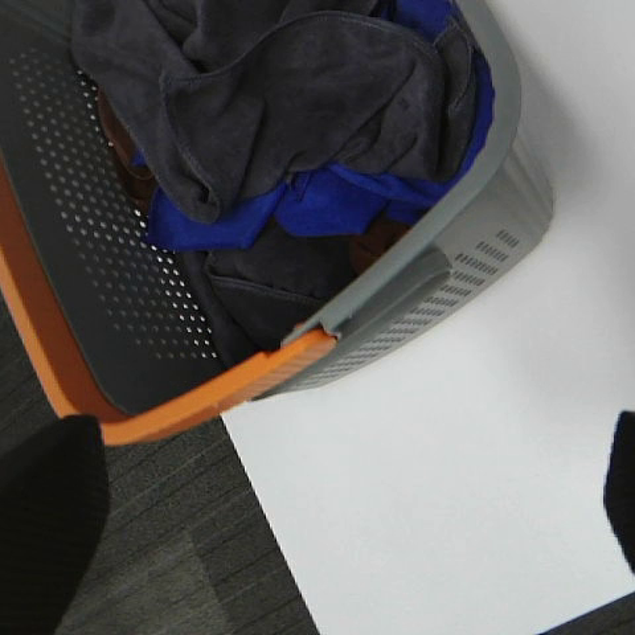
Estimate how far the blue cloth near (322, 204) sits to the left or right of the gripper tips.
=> 0.7 inches to the left
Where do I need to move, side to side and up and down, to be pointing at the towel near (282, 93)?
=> 1.7 inches to the left, 1.6 inches up
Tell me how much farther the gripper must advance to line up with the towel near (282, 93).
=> 12.8 inches
